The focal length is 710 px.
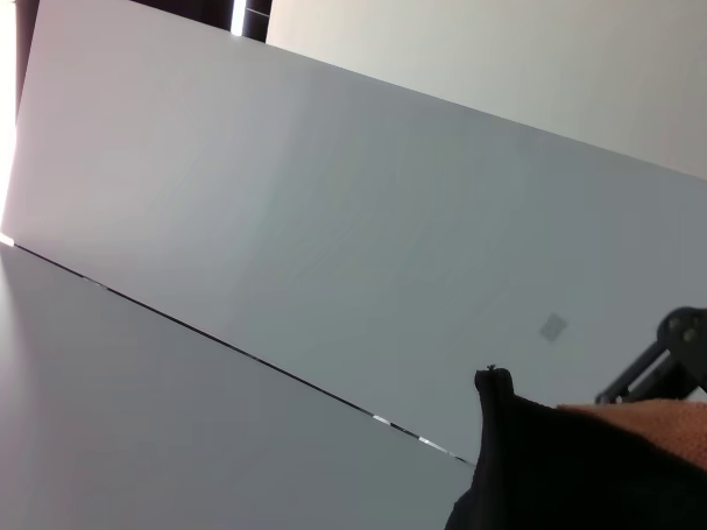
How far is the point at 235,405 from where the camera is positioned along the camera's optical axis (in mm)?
853

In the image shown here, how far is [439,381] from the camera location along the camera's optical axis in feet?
2.825

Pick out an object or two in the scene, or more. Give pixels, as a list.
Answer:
- bag (571, 477)

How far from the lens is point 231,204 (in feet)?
3.065

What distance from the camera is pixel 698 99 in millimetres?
2135

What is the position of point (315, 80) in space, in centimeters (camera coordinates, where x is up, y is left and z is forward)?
(22.5, 4.7, 86.9)

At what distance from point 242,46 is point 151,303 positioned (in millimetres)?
375

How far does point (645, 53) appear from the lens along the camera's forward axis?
217.7 centimetres

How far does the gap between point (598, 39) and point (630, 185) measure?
166.4cm

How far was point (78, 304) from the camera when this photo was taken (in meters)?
0.970

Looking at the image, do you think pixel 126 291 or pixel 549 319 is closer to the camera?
pixel 549 319

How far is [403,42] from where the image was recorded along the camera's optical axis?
104.74 inches

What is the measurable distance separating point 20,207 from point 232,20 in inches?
118.38

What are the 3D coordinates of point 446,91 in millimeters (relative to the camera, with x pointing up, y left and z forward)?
(638, -342, 2616)

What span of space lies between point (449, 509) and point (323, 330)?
26.7 centimetres

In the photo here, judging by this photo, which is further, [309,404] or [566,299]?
[309,404]

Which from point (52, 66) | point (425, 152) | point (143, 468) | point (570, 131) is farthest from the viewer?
point (570, 131)

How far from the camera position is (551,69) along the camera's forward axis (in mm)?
2329
